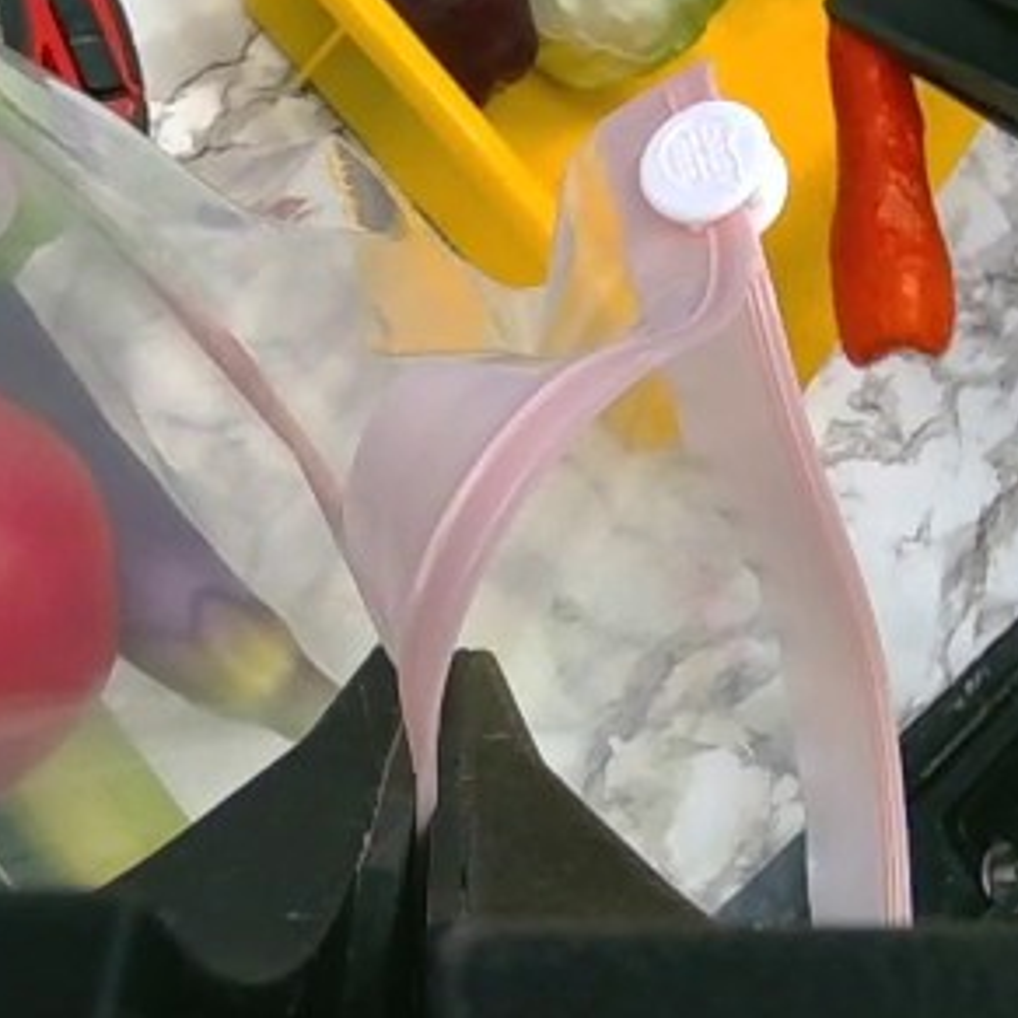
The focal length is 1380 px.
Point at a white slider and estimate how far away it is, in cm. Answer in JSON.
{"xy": [711, 166], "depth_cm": 15.6}
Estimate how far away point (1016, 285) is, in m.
0.688
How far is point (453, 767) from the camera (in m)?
0.104
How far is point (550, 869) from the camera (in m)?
0.085
